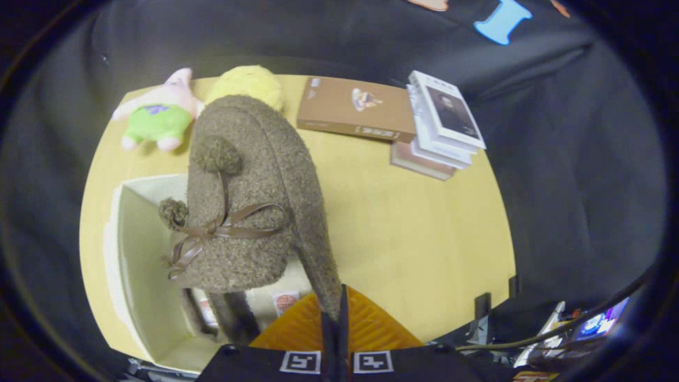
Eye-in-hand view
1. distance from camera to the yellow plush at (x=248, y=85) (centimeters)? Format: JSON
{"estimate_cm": 36.5}
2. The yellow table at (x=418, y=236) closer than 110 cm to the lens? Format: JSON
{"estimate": true}
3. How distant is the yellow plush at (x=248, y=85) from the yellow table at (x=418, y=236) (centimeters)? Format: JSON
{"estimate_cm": 49.1}
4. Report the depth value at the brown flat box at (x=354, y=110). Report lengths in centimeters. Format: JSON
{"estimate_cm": 47.1}
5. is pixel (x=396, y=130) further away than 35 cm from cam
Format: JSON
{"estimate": true}
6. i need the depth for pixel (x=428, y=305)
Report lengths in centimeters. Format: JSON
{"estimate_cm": 40.2}
